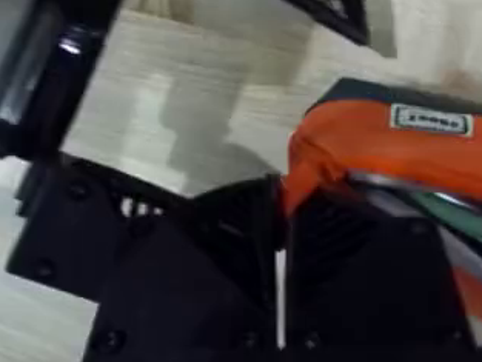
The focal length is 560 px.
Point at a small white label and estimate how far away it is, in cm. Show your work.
Position in the image: (413, 117)
Opposite edges: (390, 115), (471, 124)
Span in pixels = sqrt((471 - 390)**2 + (124 - 115)**2) = 81 px
True span ~ 3.4 cm
Depth = focal length * true span / span in pixels = 560 * 3.4 / 81 = 23.5 cm
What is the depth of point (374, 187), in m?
0.23
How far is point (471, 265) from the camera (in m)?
0.24
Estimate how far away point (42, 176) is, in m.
0.20
